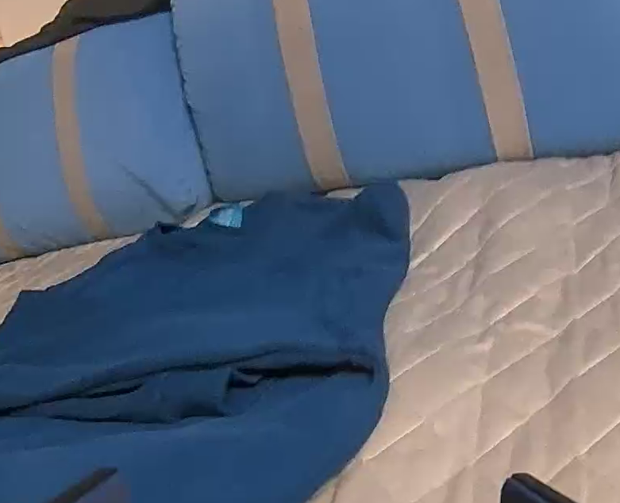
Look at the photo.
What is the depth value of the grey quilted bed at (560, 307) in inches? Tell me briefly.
Around 15.7 inches.

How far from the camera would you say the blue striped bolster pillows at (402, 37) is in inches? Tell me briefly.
The blue striped bolster pillows at (402, 37) sits about 23.8 inches away.

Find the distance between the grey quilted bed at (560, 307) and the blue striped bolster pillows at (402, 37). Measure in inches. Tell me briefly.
Around 13.7 inches.

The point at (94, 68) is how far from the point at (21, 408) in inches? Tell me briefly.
Roughly 19.7 inches.

